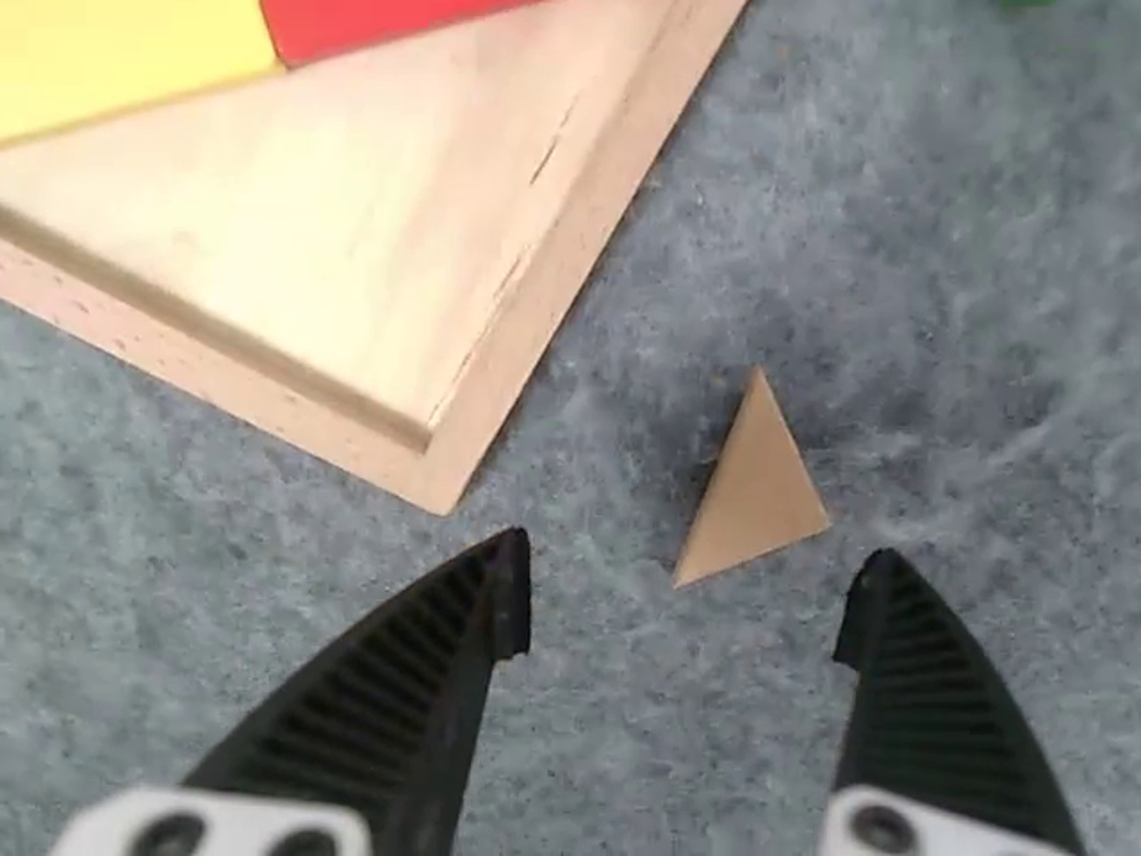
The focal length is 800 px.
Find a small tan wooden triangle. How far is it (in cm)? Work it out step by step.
Location: (762, 507)
Endpoints: (713, 476), (828, 521)
Apparent size = sqrt((828 - 713)^2 + (521 - 476)^2) = 123 px
Real size: about 2.5 cm
Distance = focal length * real size / apparent size = 800 * 2.5 / 123 = 16.3 cm
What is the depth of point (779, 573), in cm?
17.7
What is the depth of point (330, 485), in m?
0.164
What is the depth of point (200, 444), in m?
0.159
